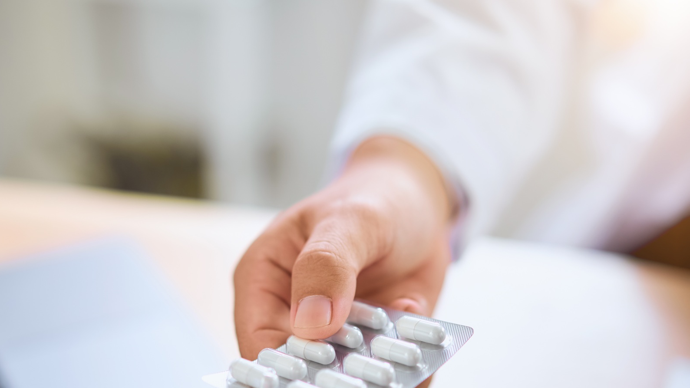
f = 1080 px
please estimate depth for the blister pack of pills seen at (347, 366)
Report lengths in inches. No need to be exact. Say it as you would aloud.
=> Sixteen inches
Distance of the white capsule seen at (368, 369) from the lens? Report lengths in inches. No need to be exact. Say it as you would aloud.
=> Sixteen inches
